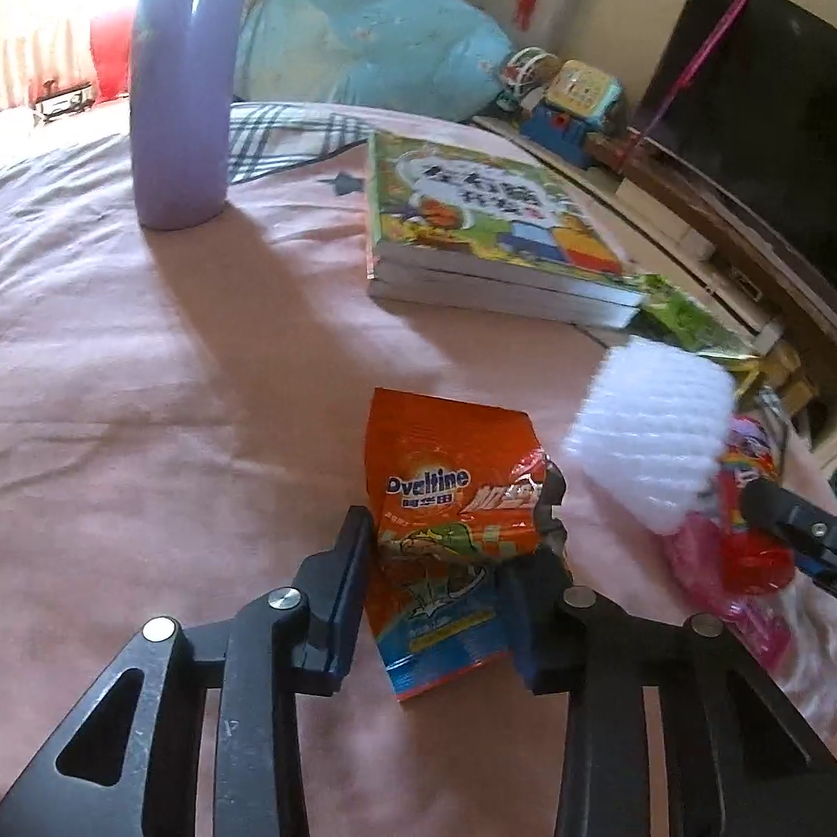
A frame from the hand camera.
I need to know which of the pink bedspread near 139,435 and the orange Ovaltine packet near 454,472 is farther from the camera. pink bedspread
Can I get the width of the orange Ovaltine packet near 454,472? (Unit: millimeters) 45
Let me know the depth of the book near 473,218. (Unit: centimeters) 22.8
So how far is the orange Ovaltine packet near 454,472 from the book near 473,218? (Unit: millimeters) 174
